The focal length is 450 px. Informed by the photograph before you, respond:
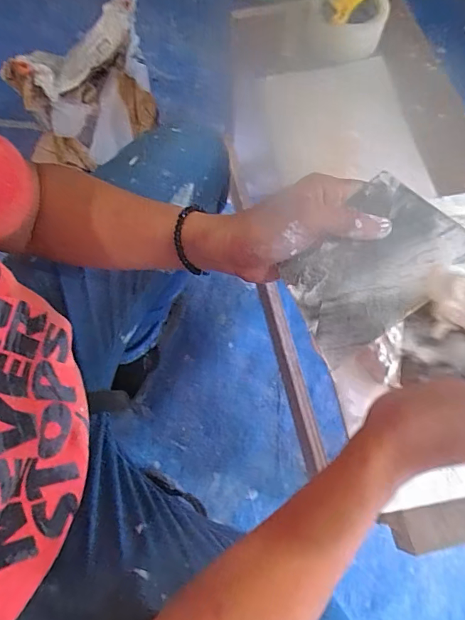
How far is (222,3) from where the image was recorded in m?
1.229

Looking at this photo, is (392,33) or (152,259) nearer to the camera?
(152,259)

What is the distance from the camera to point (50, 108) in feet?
2.646

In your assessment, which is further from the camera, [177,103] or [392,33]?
[177,103]

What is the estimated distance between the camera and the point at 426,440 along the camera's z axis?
0.273 metres

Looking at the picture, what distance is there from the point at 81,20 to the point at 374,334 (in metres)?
1.239

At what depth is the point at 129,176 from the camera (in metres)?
0.536

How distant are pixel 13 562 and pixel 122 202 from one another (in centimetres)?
29.2

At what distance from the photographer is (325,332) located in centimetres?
35.6

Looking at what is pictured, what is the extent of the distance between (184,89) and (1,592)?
1098 millimetres

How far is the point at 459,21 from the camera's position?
3.890 feet

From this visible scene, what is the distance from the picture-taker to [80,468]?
0.428 meters

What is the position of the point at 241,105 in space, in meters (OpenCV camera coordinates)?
(0.013, -0.305, 0.666)

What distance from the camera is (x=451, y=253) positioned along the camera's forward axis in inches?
13.18

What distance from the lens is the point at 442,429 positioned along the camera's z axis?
0.268 meters

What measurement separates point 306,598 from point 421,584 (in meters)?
0.611

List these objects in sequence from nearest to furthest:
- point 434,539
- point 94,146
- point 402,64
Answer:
point 434,539 → point 402,64 → point 94,146

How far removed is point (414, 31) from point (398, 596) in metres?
0.874

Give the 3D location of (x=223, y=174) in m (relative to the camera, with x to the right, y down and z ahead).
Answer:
(-0.011, -0.170, 0.563)

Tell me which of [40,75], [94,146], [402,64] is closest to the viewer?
[402,64]

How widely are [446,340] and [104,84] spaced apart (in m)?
0.782

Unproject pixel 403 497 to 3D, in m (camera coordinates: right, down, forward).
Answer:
(0.148, 0.162, 0.398)

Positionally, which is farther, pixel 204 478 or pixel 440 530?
pixel 204 478
